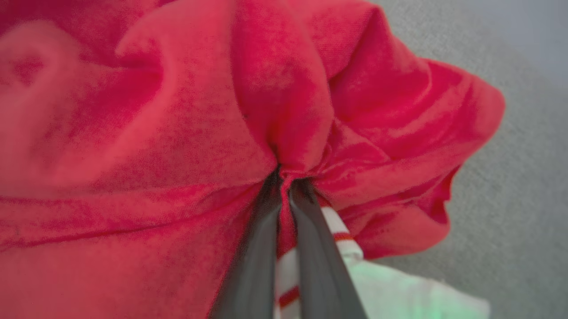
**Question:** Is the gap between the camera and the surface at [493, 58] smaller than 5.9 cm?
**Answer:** no

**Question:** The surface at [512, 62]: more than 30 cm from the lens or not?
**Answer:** no

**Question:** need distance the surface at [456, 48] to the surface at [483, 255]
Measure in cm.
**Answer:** It comes to 11.9 cm.

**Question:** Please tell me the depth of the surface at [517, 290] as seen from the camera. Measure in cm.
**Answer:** It's 10.8 cm away.

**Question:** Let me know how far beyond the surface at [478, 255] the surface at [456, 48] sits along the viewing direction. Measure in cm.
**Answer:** It's 2.0 cm farther away.

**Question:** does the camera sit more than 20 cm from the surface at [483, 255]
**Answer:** no

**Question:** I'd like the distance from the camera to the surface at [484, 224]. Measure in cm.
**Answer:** About 10.7 cm.

